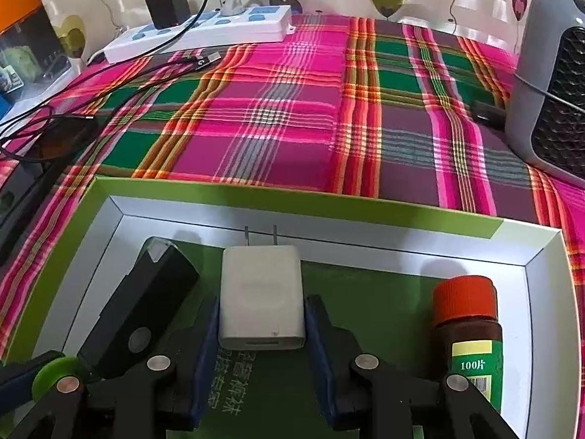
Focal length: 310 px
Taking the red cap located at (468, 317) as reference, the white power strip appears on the left side in the photo.
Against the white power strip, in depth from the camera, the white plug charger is closer.
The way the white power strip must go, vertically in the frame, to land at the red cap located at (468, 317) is down.
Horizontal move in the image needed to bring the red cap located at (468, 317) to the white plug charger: left.
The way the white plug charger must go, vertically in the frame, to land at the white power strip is up.
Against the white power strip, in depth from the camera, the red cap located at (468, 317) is closer.
